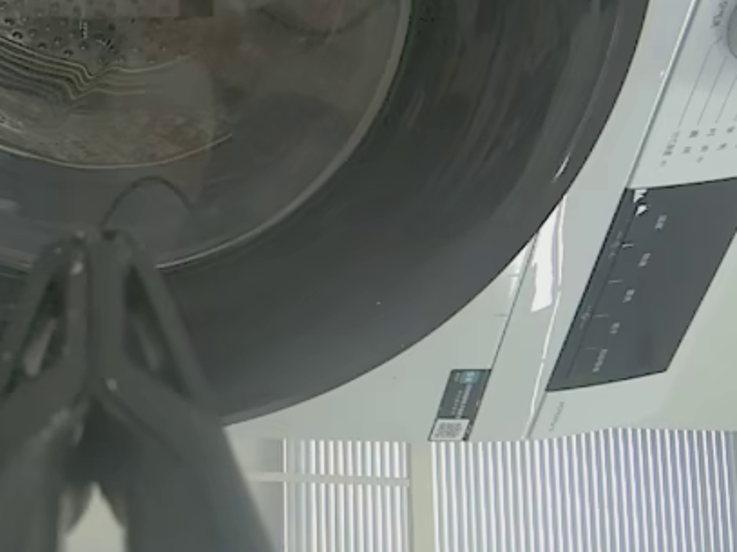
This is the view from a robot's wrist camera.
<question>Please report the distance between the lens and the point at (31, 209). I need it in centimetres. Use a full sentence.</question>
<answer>The camera is separated from the point at (31, 209) by 48.9 centimetres.</answer>
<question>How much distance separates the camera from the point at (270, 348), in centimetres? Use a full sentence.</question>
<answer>Seen from the camera, the point at (270, 348) lies at a depth of 50.2 centimetres.</answer>
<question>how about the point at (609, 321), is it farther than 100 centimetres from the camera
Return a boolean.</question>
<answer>false</answer>
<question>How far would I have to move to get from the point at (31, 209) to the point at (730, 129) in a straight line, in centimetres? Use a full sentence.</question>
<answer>As the crow flies, the point at (31, 209) to the point at (730, 129) is 38.5 centimetres.</answer>
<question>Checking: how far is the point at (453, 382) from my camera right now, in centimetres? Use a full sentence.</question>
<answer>From where the picture was taken, the point at (453, 382) is about 60.8 centimetres away.</answer>
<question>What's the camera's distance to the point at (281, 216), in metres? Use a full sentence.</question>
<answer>The point at (281, 216) appears at a camera distance of 0.484 metres.</answer>
